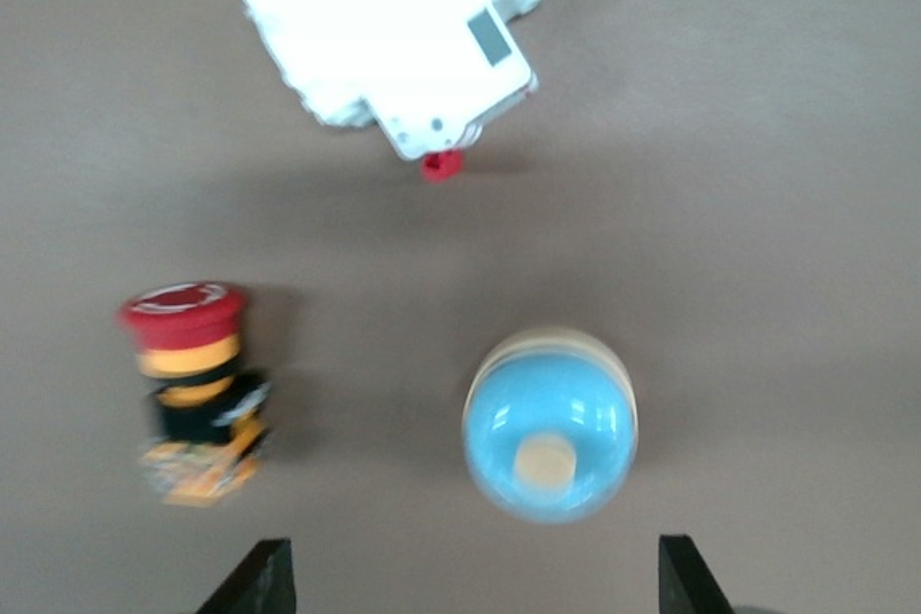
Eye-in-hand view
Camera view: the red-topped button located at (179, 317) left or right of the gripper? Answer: left
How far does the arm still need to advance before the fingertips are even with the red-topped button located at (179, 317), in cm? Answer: 5.4cm
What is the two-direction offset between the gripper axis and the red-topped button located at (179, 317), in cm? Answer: 10.3cm to the left, 5.5cm up
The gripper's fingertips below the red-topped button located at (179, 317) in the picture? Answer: yes
